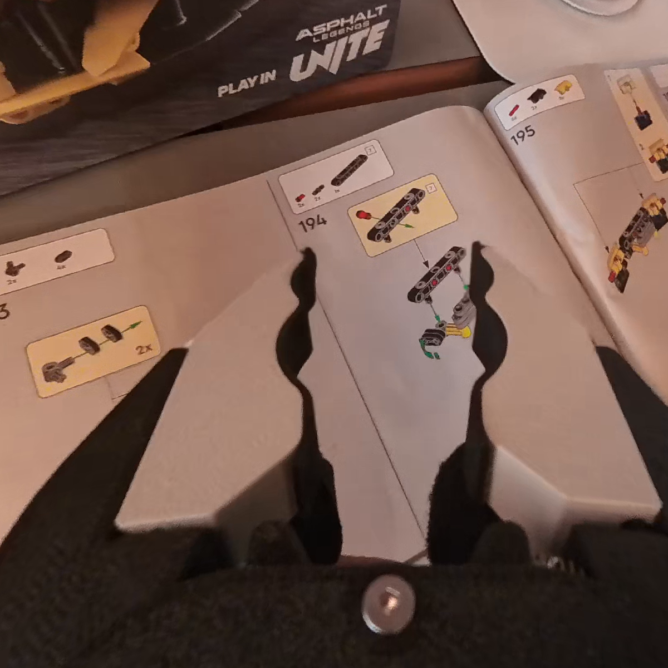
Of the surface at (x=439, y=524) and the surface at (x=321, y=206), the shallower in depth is the surface at (x=439, y=524).
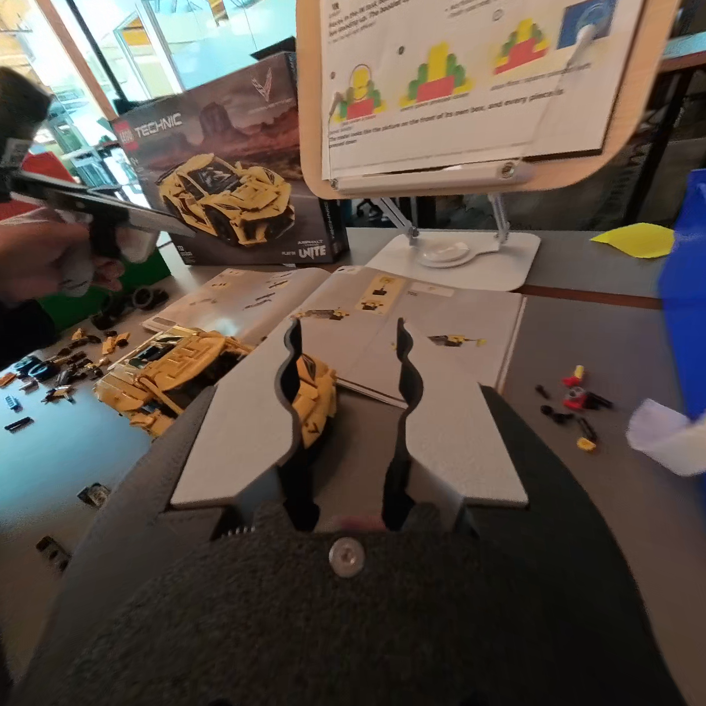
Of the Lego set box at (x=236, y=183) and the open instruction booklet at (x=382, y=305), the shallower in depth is the open instruction booklet.
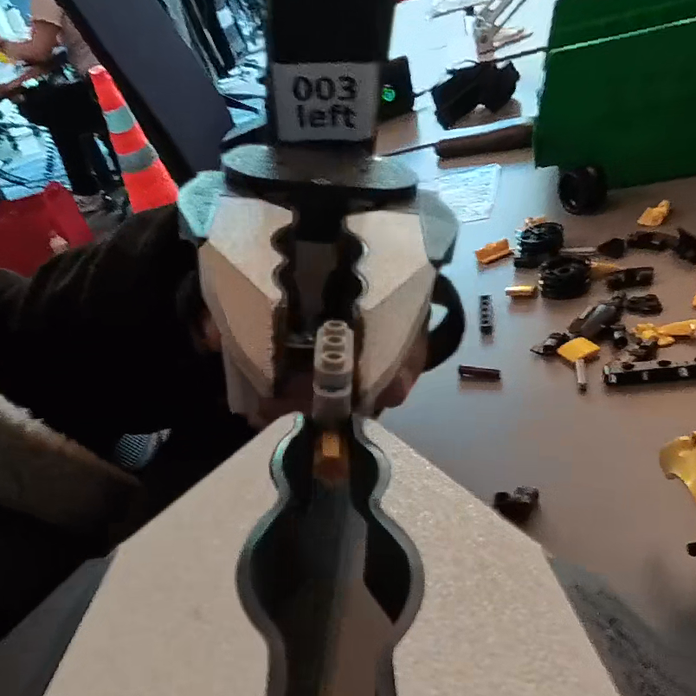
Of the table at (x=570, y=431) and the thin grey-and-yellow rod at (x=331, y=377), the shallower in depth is the thin grey-and-yellow rod.
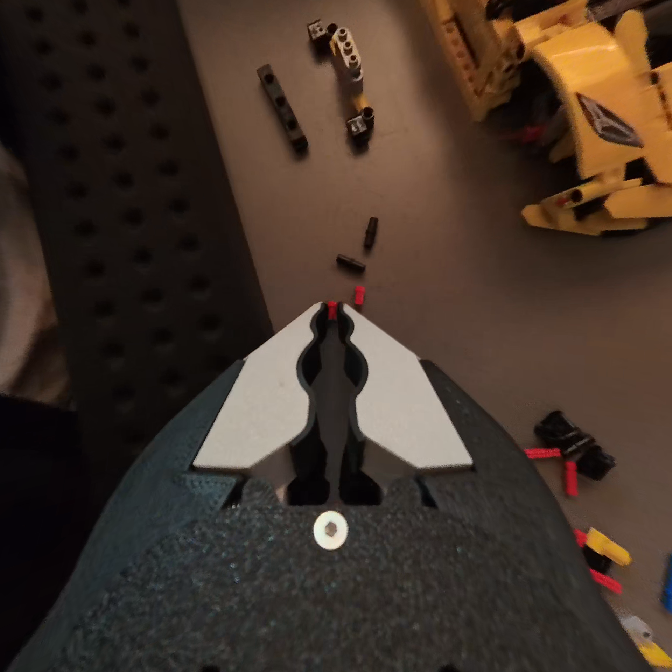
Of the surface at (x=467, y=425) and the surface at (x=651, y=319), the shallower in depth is the surface at (x=467, y=425).
